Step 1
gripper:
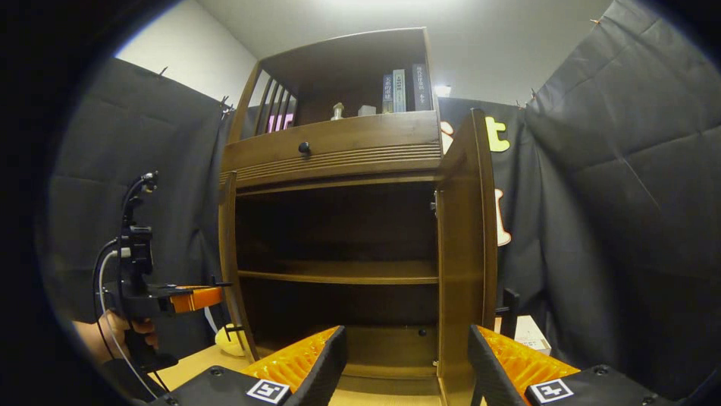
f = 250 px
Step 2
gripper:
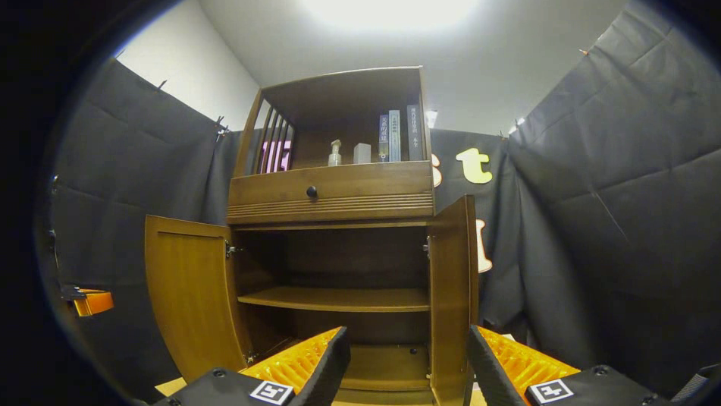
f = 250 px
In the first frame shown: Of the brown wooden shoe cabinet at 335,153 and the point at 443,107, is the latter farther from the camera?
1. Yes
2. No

1

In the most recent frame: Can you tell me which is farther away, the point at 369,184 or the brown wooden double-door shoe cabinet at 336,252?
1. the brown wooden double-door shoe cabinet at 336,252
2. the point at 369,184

1

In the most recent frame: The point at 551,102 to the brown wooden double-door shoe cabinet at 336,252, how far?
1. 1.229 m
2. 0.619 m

1

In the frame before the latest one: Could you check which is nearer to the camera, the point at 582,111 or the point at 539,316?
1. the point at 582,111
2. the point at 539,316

1

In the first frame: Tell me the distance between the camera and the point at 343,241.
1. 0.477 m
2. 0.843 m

2

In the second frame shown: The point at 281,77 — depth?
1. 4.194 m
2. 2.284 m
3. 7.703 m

2

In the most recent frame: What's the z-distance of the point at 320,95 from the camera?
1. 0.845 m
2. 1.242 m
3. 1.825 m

1

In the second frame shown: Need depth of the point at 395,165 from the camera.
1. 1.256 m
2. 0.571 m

2

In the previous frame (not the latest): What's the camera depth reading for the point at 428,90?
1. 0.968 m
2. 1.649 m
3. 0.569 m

3

